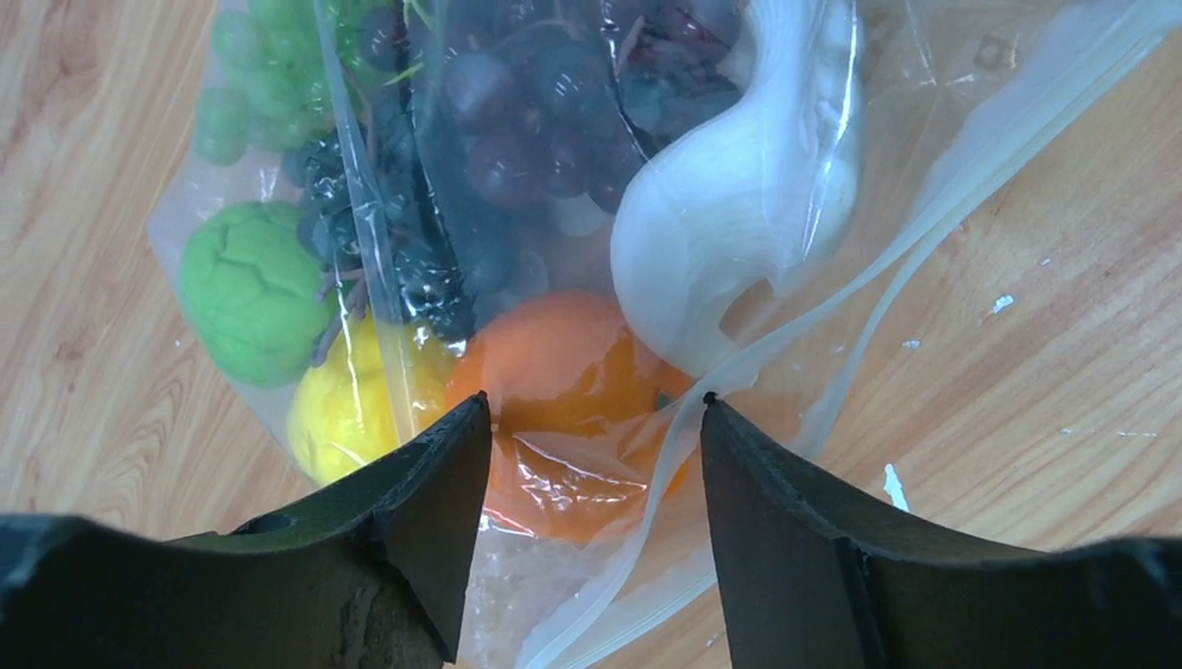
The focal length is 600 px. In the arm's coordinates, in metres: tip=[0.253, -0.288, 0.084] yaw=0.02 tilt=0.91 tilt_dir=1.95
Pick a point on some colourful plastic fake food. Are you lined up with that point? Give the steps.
Colourful plastic fake food: at (576, 383)
Spot straight below the gripper: (596, 410)
Error right in the image ~ -0.002 m
Error up in the image ~ 0.008 m
Image right, in the arm's axes = (cos(yaw), sin(yaw)) = (cos(0.02), sin(0.02)) = (1.000, 0.020)
Image up, in the arm's axes = (-sin(yaw), cos(yaw)) = (-0.020, 1.000)
Move = error right * image right + error up * image up = -0.002 * (1.000, 0.020) + 0.008 * (-0.020, 1.000) = (-0.002, 0.008) m
New position = tip + move = (0.253, -0.288) + (-0.002, 0.008) = (0.251, -0.280) m
Distance to move = sqrt((-0.002)**2 + 0.008**2) = 0.008 m
Lined up (within 0.02 m)? 0.008 < 0.02, so yes
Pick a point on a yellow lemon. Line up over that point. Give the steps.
Yellow lemon: at (342, 432)
Spot straight below the gripper: (596, 410)
Error right in the image ~ -0.078 m
Error up in the image ~ -0.012 m
Image right, in the arm's axes = (cos(yaw), sin(yaw)) = (cos(0.02), sin(0.02)) = (1.000, 0.020)
Image up, in the arm's axes = (-sin(yaw), cos(yaw)) = (-0.020, 1.000)
Move = error right * image right + error up * image up = -0.078 * (1.000, 0.020) + (-0.012) * (-0.020, 1.000) = (-0.078, -0.014) m
New position = tip + move = (0.253, -0.288) + (-0.078, -0.014) = (0.175, -0.302) m
Distance to move = sqrt((-0.078)**2 + (-0.014)**2) = 0.079 m
Already lined up (within 0.02 m)? 0.079 >= 0.02, so no
